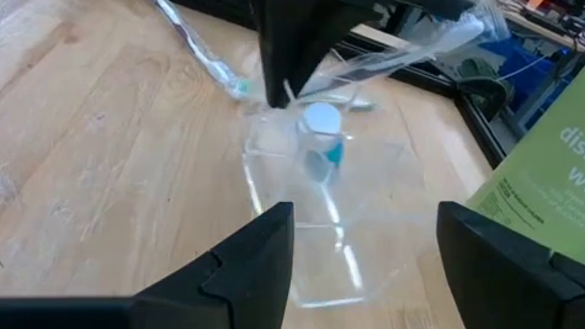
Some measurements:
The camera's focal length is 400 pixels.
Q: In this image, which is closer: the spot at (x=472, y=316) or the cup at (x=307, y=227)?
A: The spot at (x=472, y=316).
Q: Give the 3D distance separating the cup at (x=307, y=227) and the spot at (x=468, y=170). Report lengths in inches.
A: 9.9 inches.
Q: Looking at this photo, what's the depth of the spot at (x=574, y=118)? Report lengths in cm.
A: 25.8 centimetres.
